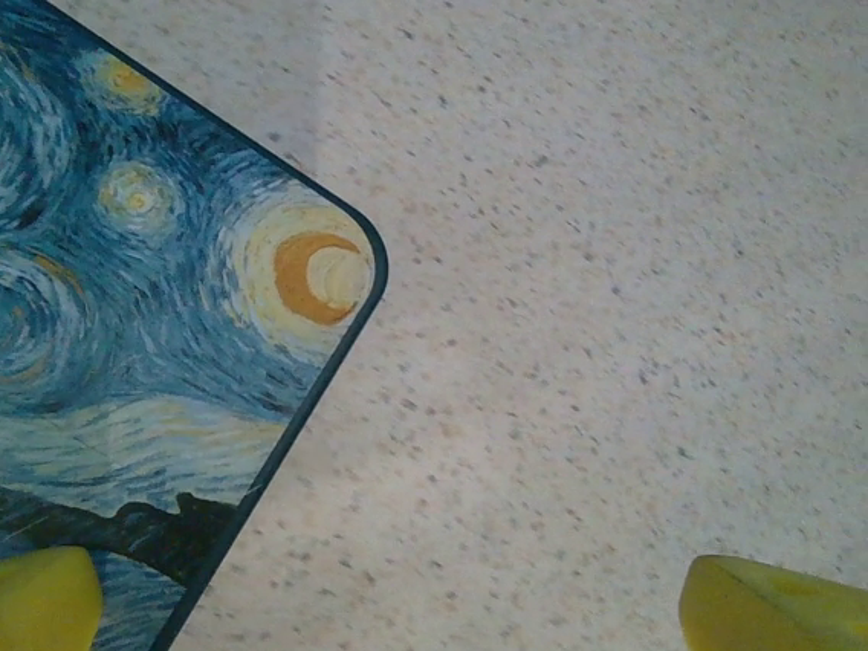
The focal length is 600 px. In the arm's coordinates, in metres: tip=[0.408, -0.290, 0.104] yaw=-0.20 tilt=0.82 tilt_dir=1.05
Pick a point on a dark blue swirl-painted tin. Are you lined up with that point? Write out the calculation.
Dark blue swirl-painted tin: at (72, 307)
Going straight down, the gripper lands at: (288, 565)
Offset right in the image: about -0.054 m
Offset up in the image: about 0.046 m
Image right, in the arm's axes = (cos(yaw), sin(yaw)) = (cos(-0.20), sin(-0.20)) = (0.980, -0.199)
Image up, in the arm's axes = (-sin(yaw), cos(yaw)) = (0.199, 0.980)
Move = offset right * image right + offset up * image up = -0.054 * (0.980, -0.199) + 0.046 * (0.199, 0.980) = (-0.044, 0.056) m
New position = tip + move = (0.408, -0.290) + (-0.044, 0.056) = (0.364, -0.234) m
Length of the move = sqrt((-0.044)^2 + 0.056^2) = 0.071 m
Lined up (within 0.02 m)? 0.071 >= 0.02, so no
